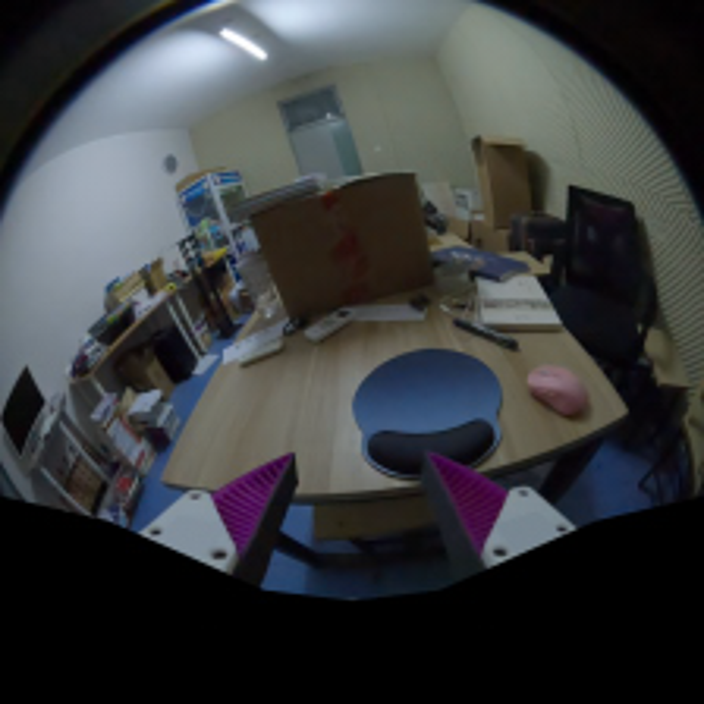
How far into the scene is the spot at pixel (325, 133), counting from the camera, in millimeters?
Approximately 2884 mm.

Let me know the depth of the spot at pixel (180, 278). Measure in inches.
Approximately 89.3 in.

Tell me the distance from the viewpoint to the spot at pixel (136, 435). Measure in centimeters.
Approximately 135.2 cm.

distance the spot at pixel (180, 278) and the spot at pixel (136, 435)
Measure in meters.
Approximately 1.603 m.

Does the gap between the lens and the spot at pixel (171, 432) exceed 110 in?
Nope.

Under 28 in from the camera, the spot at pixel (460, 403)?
Yep.

